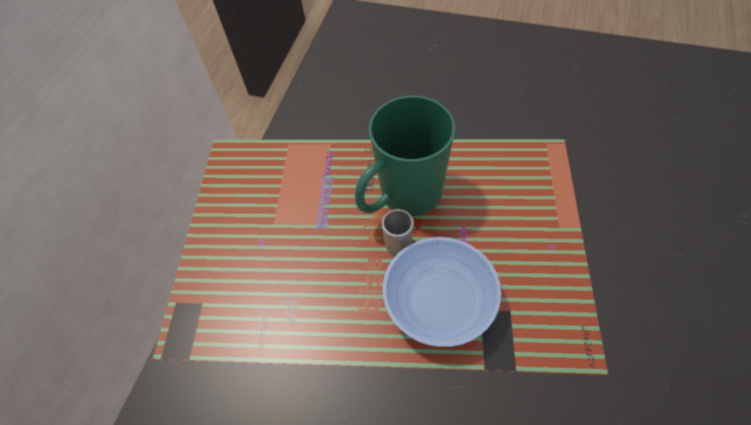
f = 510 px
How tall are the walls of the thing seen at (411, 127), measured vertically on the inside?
103 millimeters
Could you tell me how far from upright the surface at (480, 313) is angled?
41°
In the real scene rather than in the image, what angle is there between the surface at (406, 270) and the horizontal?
51°
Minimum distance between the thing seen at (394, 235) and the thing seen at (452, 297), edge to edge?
5 millimeters
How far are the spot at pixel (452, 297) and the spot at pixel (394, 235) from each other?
84 millimeters
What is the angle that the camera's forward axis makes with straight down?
32°
